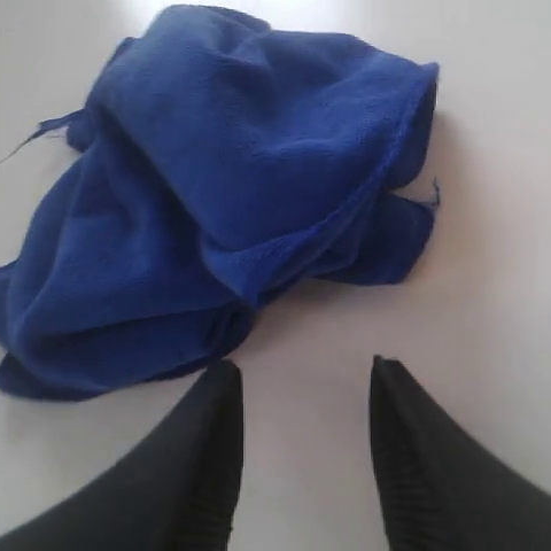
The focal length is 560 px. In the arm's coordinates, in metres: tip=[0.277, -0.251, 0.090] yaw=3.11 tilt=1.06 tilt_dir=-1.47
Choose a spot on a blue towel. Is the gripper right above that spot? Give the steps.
Blue towel: pixel (247, 148)
Spot straight below the gripper: (358, 508)
Offset right in the image: about -0.021 m
Offset up in the image: about 0.093 m
Image right, in the arm's axes = (cos(yaw), sin(yaw)) = (cos(3.11), sin(3.11)) = (-1.000, 0.032)
Image up, in the arm's axes = (-sin(yaw), cos(yaw)) = (-0.032, -1.000)
Move = offset right * image right + offset up * image up = -0.021 * (-1.000, 0.032) + 0.093 * (-0.032, -1.000) = (0.018, -0.094) m
New position = tip + move = (0.277, -0.251) + (0.018, -0.094) = (0.295, -0.345) m
Distance to move = sqrt(0.018^2 + (-0.094)^2) = 0.096 m
Lined up (within 0.02 m)? 0.096 >= 0.02, so no
